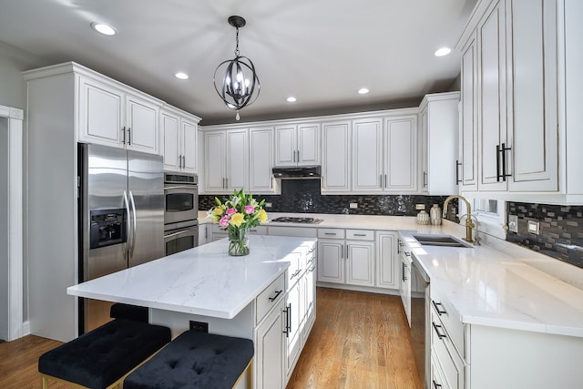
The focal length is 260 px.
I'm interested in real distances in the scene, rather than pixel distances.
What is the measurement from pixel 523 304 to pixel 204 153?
4.36m

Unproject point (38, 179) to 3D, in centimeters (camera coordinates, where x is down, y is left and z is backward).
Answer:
(-13, 225, -233)

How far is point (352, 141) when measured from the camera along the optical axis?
3727 millimetres

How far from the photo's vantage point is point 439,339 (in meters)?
1.32

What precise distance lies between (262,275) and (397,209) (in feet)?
9.76

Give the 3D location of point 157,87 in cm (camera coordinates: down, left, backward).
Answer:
(-133, 168, -327)

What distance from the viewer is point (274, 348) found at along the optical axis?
146 centimetres

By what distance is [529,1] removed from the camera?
1.05 meters

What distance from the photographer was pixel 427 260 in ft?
5.62

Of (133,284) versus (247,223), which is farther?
(247,223)

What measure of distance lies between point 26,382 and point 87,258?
2.87 feet

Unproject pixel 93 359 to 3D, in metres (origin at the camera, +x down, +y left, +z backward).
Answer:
(0.70, 0.84, -1.11)

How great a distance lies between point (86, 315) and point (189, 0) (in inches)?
102

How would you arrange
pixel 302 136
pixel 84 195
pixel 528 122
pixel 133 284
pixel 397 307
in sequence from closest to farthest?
pixel 528 122
pixel 133 284
pixel 84 195
pixel 397 307
pixel 302 136

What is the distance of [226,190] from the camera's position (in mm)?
4398

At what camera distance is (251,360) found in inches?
47.7

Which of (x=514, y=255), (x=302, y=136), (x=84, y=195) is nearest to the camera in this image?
(x=514, y=255)

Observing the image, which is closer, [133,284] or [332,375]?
[133,284]

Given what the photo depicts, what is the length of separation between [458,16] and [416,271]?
1884 millimetres

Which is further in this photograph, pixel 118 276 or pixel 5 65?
pixel 5 65

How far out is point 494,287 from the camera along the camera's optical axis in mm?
1219

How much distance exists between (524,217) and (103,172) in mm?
3229

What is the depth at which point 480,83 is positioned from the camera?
1.51m
